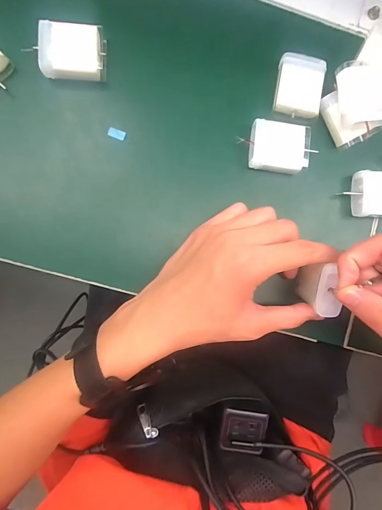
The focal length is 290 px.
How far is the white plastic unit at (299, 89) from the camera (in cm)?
27.0
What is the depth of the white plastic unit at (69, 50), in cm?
24.8
